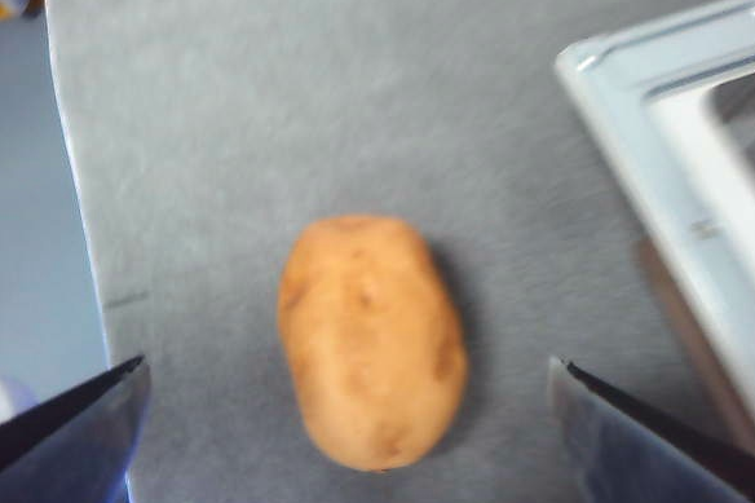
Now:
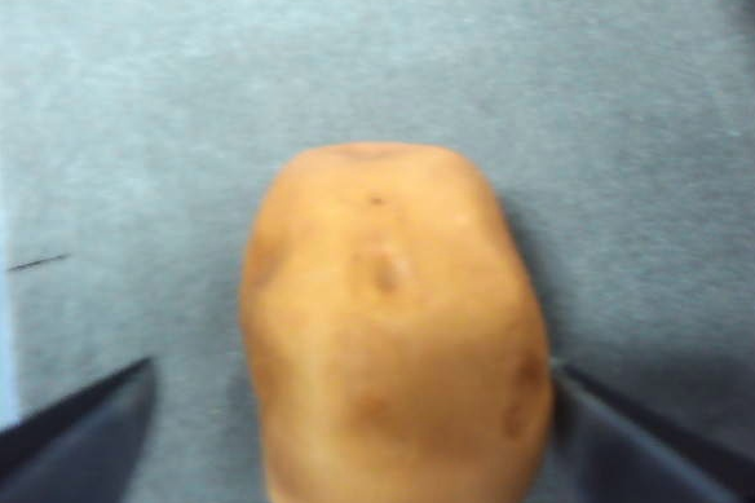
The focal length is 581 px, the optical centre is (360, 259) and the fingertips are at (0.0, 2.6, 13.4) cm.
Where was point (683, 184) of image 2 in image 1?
[549, 231]
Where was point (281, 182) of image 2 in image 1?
[301, 245]
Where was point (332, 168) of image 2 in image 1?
[330, 235]
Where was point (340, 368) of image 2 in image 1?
[342, 350]
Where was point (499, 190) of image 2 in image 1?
[434, 239]
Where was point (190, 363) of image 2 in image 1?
[236, 362]
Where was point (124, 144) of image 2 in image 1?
[182, 217]
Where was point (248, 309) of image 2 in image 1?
[285, 322]
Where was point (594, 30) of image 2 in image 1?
[492, 132]
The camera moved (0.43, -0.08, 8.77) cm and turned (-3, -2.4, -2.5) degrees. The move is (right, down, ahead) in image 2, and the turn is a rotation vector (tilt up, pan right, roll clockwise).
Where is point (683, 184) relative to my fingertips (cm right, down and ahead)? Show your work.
In image 1: (549, 231)
Lens distortion: small
With the camera's turn undone = (549, 231) rotated by (3, 2.4, 2.5) degrees = (579, 209)
Shift in x = 579 − 683 = -104 px
Pixels from centre = 579 − 360 = 219 px
Depth = (focal length × move right − pixels from centre × move ahead) ÷ shift = (581 × 0.43 − 219 × 8.77) ÷ (-104) = (249.83 − 1920.63) ÷ (-104) = -1670.8 ÷ (-104) = 16.1 cm
Right of the camera = (x − centre x) × depth ÷ focal length = (683 − 360) × 16.1 ÷ 581 = 9.0 cm
Down from the camera = (y − centre y) × depth ÷ focal length = (184 − 259) × 16.1 ÷ 581 = -2.1 cm
Offset = (right, down, depth) − fingertips = (9.0, -2.1, 16.1) − (0.0, 2.6, 13.4) = (9.0, -4.7, 2.7) cm
Is that point where the fingertips would close? no
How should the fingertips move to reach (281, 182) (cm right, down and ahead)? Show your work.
In image 1: (301, 245)
Lens distortion: small
With the camera's turn undone = (301, 245) rotated by (3, 2.4, 2.5) degrees = (327, 213)
Shift in x = 327 − 281 = 46 px
Pixels from centre = 327 − 360 = -33 px
Depth = (focal length × move right − pixels from centre × move ahead) ÷ shift = (581 × 0.43 − (-33) × 8.77) ÷ 46 = (249.83 − (-289.41)) ÷ 46 = 539.24 ÷ 46 = 11.7 cm
Right of the camera = (x − centre x) × depth ÷ focal length = (281 − 360) × 11.7 ÷ 581 = -1.6 cm
Down from the camera = (y − centre y) × depth ÷ focal length = (182 − 259) × 11.7 ÷ 581 = -1.6 cm
Offset = (right, down, depth) − fingertips = (-1.6, -1.6, 11.7) − (0.0, 2.6, 13.4) = (-1.6, -4.2, -1.7) cm
Is that point where the fingertips would close? no
